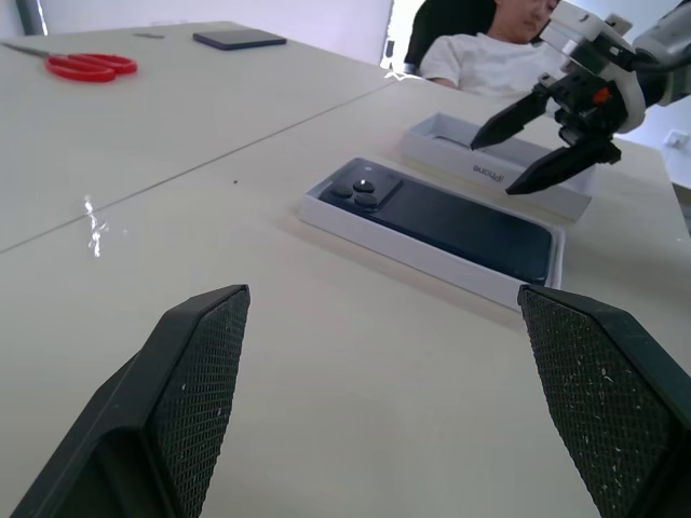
Has point (11, 247) got more than 13 cm of space between it and the camera? Write 1 for yes and 0 for no.
1

If I'm looking through this camera, how far away is point (112, 220)? Reply in plain English.
Along the camera's viewing axis, point (112, 220) is 26.5 cm out.

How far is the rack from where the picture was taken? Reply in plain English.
I can't answer that: there isn't a rack in the photo.

Point to a seated person.
(491, 59)

